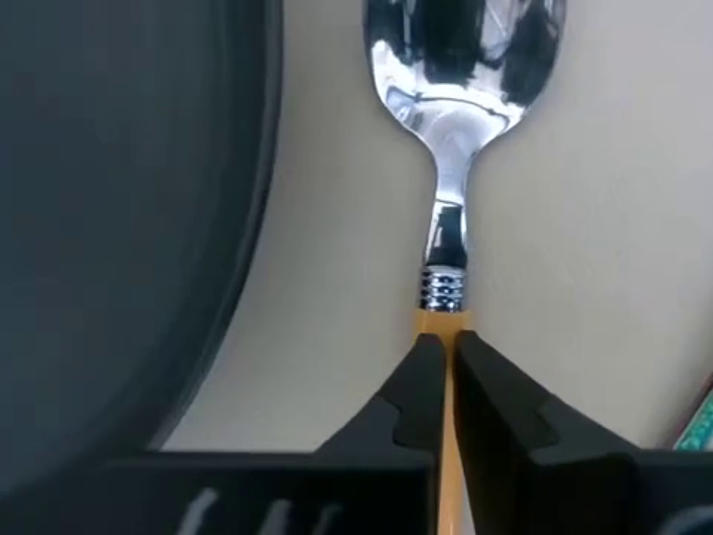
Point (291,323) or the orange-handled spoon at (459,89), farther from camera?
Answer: Point (291,323), it's more distant.
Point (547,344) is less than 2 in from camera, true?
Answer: nope
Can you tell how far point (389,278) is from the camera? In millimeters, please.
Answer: 124 mm or so.
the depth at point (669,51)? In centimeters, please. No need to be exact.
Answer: Close to 10 cm.
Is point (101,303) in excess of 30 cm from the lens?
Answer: nope
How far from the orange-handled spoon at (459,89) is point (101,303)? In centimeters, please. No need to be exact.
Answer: Roughly 11 cm in a straight line.
